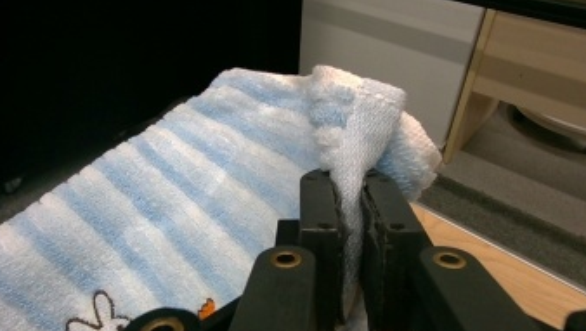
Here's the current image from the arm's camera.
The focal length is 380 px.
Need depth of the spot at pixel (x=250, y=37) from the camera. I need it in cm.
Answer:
144 centimeters
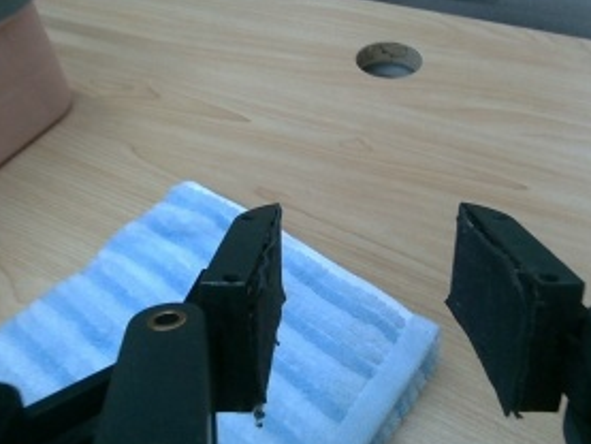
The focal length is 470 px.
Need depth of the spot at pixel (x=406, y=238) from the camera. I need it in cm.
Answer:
23 centimeters
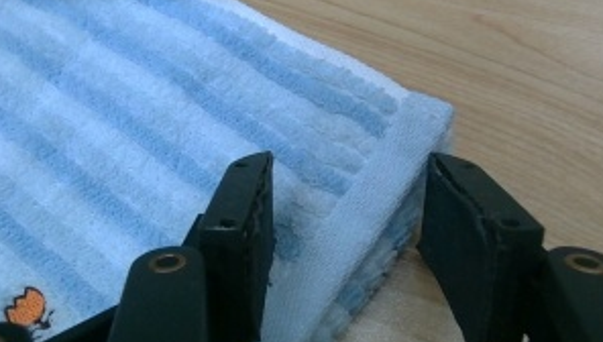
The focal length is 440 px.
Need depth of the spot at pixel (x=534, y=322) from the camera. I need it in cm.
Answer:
7 centimeters
